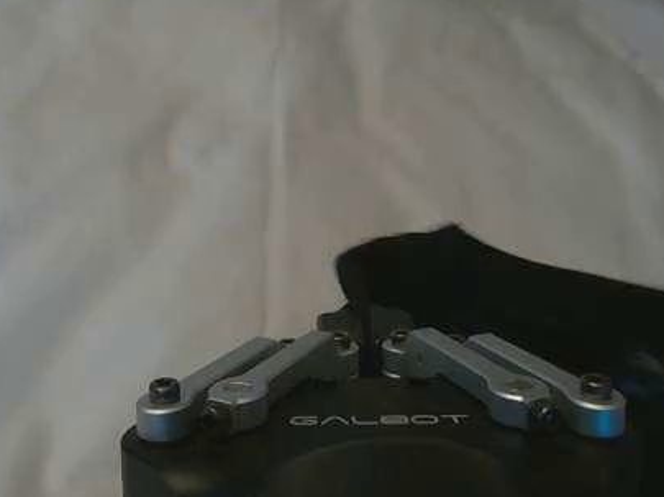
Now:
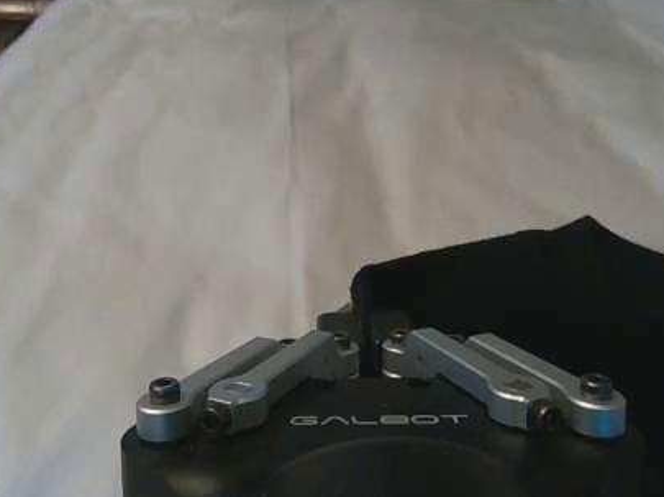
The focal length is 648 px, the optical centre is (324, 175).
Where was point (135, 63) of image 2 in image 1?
out of view
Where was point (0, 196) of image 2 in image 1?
out of view
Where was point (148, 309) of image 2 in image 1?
[134, 120]
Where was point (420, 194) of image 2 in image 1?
[391, 94]
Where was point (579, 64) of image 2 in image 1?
[543, 34]
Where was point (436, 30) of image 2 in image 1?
out of view
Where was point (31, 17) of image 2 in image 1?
out of view
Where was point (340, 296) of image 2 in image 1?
[312, 150]
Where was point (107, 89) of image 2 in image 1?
out of view
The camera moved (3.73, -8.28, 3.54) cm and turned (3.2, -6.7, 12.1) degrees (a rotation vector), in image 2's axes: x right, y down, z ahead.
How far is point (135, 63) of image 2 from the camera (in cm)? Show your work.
Match in image 1: out of view, so can't triangulate
Estimated depth ≈ 84.9 cm
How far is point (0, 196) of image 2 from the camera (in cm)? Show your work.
Match in image 1: out of view, so can't triangulate
Estimated depth ≈ 56.6 cm
